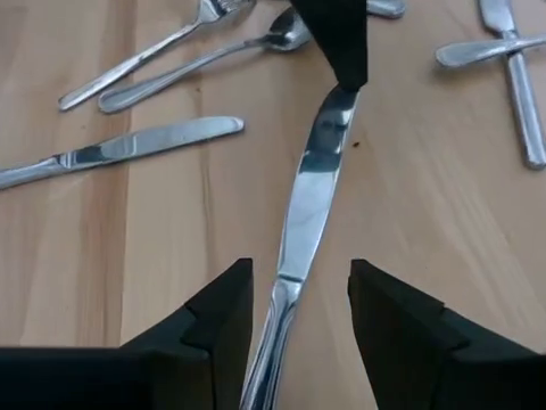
the surface at (339, 252) z-depth:
0.176 m
range the surface at (465, 297) to the surface at (501, 142):
0.096 m
farther target (the surface at (324, 80), the surface at (25, 303)):
The surface at (324, 80)
sensor-to-surface at (465, 297) distance:
0.161 m
